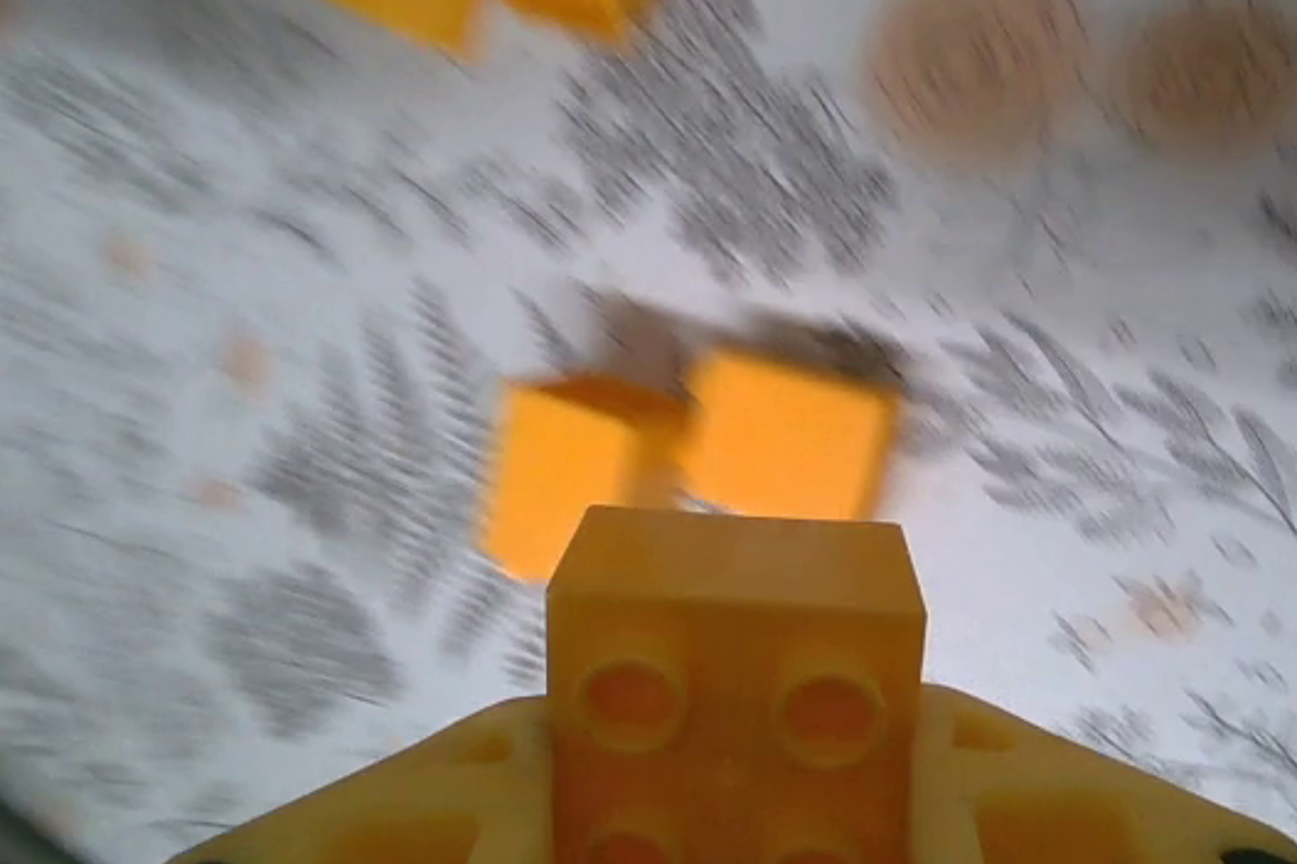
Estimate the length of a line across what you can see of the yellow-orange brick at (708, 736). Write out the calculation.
True span ≈ 3.0 cm
Endpoints: (553, 728), (909, 748)
Apparent span = √((909 - 553)² + (748 - 728)²) = 357 px
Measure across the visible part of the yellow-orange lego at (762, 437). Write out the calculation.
True span ≈ 4.0 cm
Endpoints: (695, 420), (883, 468)
Apparent span = √((883 - 695)² + (468 - 420)²) = 194 px
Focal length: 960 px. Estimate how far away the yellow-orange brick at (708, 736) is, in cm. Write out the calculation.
Distance from the camera = focal length × true span / apparent span = 960 × 3.0 / 357 = 8.1 cm
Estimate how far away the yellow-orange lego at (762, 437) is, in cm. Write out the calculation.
Distance from the camera = focal length × true span / apparent span = 960 × 4.0 / 194 = 19.8 cm
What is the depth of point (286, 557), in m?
0.275
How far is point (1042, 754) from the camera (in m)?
0.077
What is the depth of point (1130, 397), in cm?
17.9
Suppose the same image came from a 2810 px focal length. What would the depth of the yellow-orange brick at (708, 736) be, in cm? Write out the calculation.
Distance from the camera = focal length × true span / apparent span = 2810 × 3.0 / 357 = 23.6 cm
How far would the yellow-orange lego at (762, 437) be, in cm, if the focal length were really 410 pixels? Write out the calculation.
Distance from the camera = focal length × true span / apparent span = 410 × 4.0 / 194 = 8.5 cm
